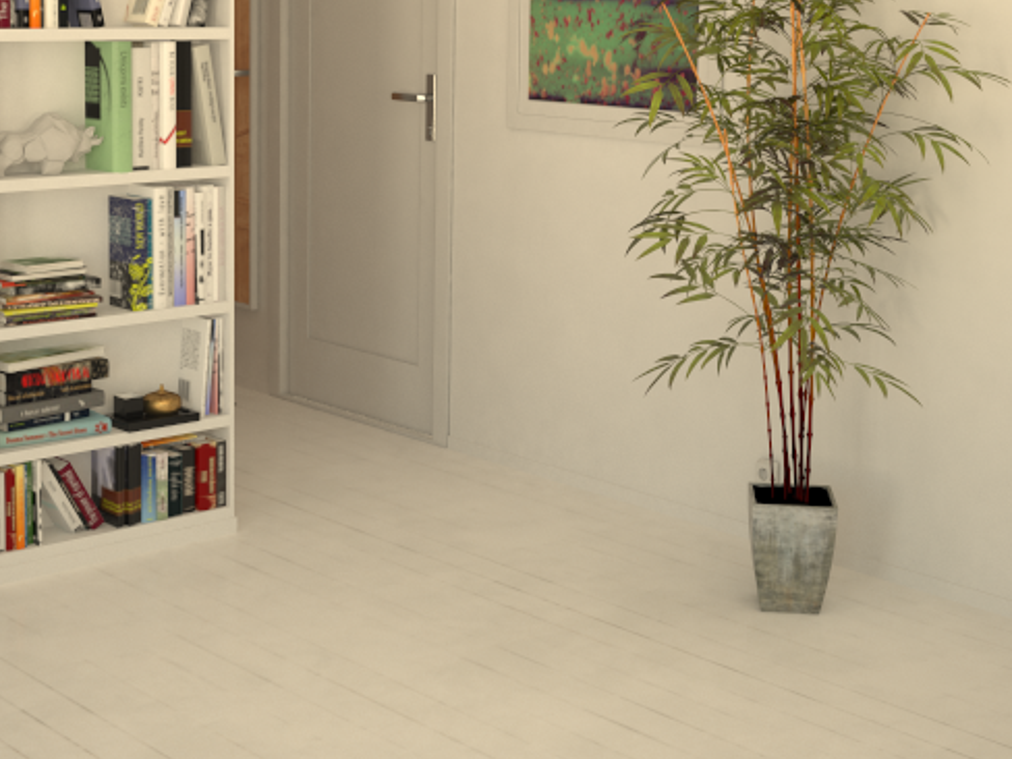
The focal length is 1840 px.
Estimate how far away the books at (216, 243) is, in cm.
487.4
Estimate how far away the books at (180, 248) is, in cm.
476.8
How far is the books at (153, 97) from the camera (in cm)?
472.3
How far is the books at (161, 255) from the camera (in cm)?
477.7
